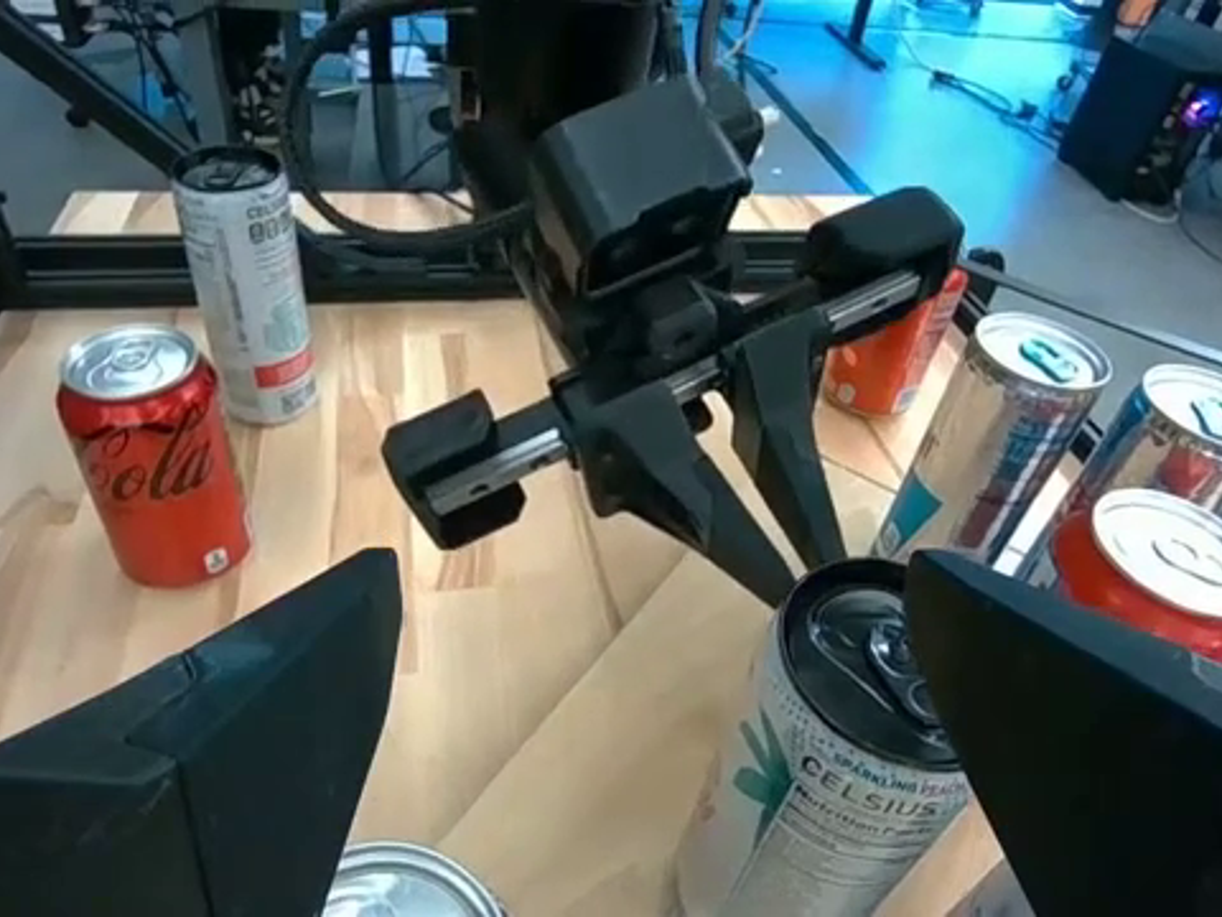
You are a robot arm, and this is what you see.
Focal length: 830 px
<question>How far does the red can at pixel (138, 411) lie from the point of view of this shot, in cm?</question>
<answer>34.0 centimeters</answer>
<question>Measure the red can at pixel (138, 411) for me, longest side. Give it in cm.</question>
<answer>12.5 centimeters</answer>
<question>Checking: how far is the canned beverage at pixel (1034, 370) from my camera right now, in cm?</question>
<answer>31.3 centimeters</answer>
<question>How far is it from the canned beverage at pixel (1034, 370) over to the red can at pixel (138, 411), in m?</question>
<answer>0.358 meters</answer>
